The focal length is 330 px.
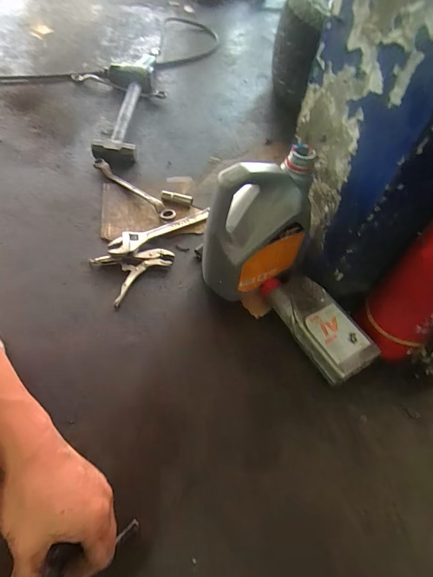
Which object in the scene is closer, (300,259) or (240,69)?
(300,259)

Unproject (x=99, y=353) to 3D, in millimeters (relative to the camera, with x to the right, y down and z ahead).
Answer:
(-211, 118, 591)

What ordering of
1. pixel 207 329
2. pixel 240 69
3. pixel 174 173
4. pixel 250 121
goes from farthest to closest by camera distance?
pixel 240 69 > pixel 250 121 > pixel 174 173 > pixel 207 329

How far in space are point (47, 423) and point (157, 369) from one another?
0.919ft

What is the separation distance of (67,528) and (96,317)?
1.322 ft

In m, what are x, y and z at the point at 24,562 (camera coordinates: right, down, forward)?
(-0.159, 0.226, 0.270)

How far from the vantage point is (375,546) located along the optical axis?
47.1 cm

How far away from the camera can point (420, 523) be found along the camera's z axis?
1.585 ft

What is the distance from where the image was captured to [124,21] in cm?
145.5

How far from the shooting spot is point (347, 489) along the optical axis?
0.513 m

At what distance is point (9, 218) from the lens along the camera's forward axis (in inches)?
30.71

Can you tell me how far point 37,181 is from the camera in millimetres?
869

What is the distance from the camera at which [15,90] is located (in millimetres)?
1074

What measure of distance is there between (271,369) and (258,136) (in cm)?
73.8

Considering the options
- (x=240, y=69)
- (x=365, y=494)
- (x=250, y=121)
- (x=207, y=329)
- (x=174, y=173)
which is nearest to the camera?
(x=365, y=494)

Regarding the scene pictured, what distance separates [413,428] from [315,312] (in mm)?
251

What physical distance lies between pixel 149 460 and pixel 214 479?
4.12 inches

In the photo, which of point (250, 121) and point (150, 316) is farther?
point (250, 121)

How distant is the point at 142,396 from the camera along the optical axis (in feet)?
1.801

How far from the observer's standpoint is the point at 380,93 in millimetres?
428

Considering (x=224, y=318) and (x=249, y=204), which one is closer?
(x=249, y=204)

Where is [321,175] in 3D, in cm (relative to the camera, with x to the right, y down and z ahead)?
(19.8, -21.3, 61.4)

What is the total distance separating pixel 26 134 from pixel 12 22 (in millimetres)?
931
